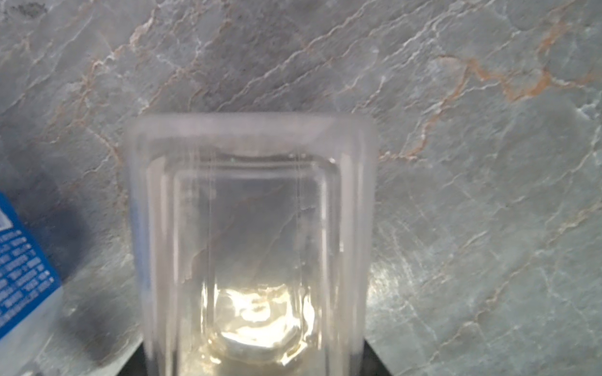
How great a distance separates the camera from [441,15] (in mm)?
125

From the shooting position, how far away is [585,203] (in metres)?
0.140

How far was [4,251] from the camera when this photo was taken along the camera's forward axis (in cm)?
9.2

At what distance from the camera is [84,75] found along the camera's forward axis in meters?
0.115

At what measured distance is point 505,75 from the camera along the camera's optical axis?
130 millimetres

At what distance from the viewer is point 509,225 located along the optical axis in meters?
0.139

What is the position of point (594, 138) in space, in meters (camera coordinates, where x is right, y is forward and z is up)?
(0.105, 0.137, 0.018)

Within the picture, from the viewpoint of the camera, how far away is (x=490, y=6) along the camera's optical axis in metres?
0.126

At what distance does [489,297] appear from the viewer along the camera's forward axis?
0.143 m

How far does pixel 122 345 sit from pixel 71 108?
0.096 metres

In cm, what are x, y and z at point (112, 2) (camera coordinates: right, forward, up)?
(-7.3, 11.2, 6.7)

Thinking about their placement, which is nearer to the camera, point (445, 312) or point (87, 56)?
point (87, 56)

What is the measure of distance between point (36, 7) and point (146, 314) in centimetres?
12.4

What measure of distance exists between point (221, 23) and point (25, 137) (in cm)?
9.1

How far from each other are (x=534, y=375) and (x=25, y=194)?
0.218 m

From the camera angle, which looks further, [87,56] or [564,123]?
[564,123]
